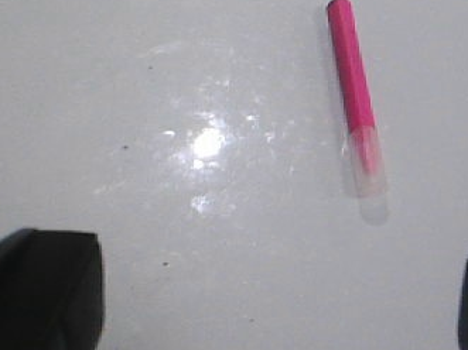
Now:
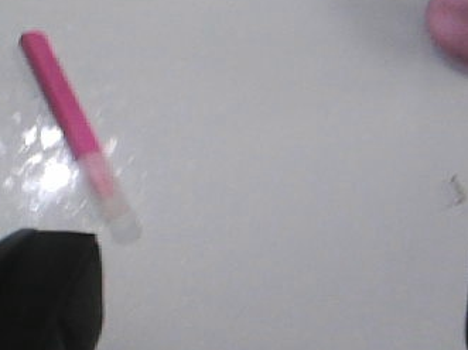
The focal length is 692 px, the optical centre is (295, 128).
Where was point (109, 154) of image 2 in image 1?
[380, 134]
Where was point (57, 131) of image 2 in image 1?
[339, 99]
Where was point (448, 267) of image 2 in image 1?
out of view
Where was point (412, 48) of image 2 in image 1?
out of view
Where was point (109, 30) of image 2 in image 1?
[406, 19]
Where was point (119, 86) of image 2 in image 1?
[403, 74]
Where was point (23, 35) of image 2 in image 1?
[332, 1]
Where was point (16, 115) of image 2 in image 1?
[306, 70]
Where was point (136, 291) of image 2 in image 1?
[377, 268]
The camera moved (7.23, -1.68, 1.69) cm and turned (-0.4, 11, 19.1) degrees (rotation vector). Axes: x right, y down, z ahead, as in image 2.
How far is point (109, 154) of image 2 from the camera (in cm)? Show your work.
Same point in image 1: (380, 134)
Lens distortion: small
With the camera's turn undone = (380, 134) rotated by (0.4, -11, -19.1) degrees = (246, 123)
Disparity in x = 246 - 109 = 137 px
Pixels from centre = 246 - 295 = -49 px
Depth = (focal length * move right - pixels from centre * move ahead) / disparity = (692 * 7.23 - (-49) * 1.69) / 137 = (5003.16 - (-82.81)) / 137 = 5085.97 / 137 = 37.1 cm
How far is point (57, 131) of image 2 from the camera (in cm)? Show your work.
Same point in image 1: (339, 99)
Lens distortion: small
With the camera's turn undone = (339, 99) rotated by (0.4, -11, -19.1) degrees = (195, 103)
Disparity in x = 195 - 57 = 138 px
Pixels from centre = 195 - 295 = -100 px
Depth = (focal length * move right - pixels from centre * move ahead) / disparity = (692 * 7.23 - (-100) * 1.69) / 138 = (5003.16 - (-169)) / 138 = 5172.16 / 138 = 37.5 cm
